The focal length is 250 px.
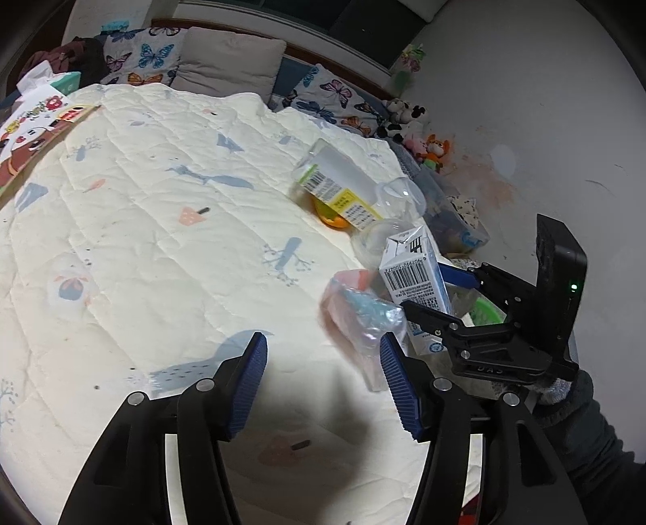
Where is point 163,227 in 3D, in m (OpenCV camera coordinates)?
(-0.139, -0.042, 0.183)

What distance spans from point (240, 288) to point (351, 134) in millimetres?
491

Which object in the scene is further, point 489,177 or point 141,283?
point 489,177

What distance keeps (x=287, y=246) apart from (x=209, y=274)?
84 mm

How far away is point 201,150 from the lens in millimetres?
260

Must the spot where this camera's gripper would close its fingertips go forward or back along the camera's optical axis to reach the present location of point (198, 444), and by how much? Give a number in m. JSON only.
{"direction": "back", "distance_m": 0.082}

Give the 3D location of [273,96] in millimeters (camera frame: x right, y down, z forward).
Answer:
(-295, -1071, 1194)

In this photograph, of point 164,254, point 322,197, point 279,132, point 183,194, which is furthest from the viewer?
point 279,132

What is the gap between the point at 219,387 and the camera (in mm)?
75

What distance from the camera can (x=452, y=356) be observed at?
150 mm

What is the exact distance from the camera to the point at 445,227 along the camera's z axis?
3.182ft

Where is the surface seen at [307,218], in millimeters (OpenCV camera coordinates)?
(-17, -65, 281)

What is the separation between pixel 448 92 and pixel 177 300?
75.46 inches

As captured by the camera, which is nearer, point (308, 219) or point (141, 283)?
point (141, 283)

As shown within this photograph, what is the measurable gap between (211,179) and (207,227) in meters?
0.075

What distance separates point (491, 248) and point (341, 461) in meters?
1.214

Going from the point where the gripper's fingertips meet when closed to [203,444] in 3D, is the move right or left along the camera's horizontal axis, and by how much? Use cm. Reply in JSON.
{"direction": "left", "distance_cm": 3.1}

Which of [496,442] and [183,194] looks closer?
[496,442]

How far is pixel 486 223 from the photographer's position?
1038 millimetres

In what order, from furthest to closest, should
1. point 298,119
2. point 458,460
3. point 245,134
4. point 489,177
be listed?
point 489,177
point 298,119
point 245,134
point 458,460

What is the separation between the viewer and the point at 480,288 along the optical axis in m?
0.215

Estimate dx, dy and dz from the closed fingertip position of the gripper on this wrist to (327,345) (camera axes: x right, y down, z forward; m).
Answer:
(0.004, 0.024, 0.070)

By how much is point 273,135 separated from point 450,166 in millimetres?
1288

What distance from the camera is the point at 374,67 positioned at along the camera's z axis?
5.415ft

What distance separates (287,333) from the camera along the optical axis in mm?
190

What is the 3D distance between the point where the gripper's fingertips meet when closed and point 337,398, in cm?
7.8

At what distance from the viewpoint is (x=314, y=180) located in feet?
0.805
